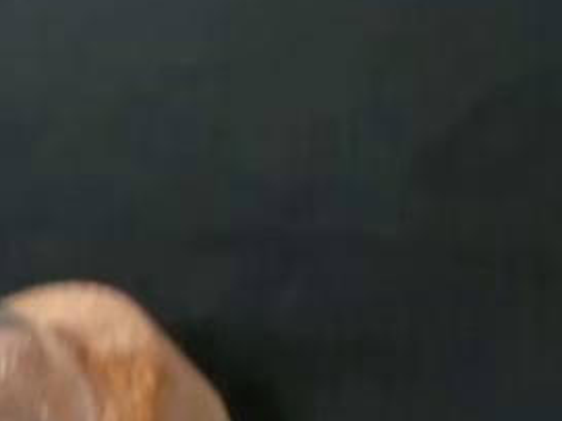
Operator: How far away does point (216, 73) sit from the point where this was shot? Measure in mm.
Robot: The depth is 362 millimetres.
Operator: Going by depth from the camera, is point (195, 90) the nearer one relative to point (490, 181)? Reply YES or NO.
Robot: NO
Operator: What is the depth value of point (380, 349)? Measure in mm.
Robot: Roughly 255 millimetres.
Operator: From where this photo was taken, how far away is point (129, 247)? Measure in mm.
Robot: Estimated at 322 millimetres.
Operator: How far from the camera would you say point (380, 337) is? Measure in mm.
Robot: Approximately 257 millimetres.
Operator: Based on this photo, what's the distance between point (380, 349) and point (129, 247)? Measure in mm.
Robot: Close to 90 millimetres.
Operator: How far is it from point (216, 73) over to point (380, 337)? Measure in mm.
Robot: Around 129 millimetres, point to point.
